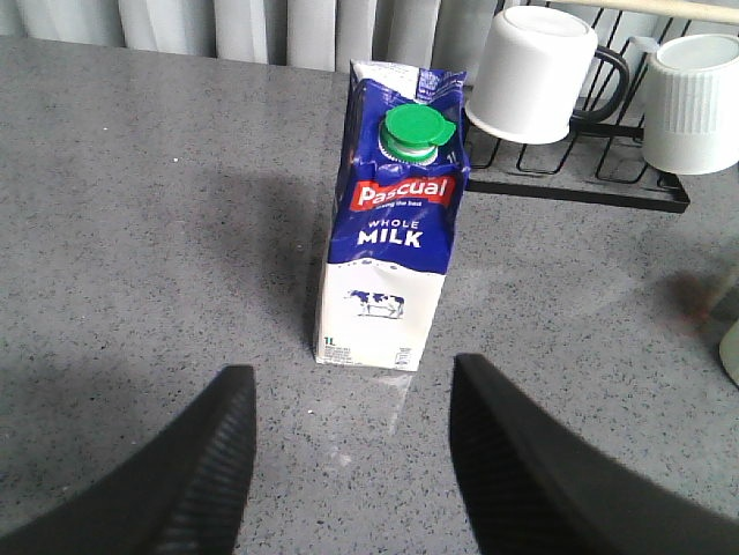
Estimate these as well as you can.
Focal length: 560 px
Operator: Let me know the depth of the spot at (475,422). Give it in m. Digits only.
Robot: 0.099
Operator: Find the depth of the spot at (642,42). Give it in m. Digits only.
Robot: 0.465
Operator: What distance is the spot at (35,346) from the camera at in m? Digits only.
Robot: 0.389
